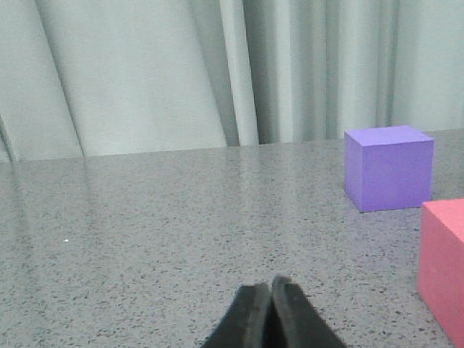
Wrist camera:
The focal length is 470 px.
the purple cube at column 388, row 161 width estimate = 77 millimeters
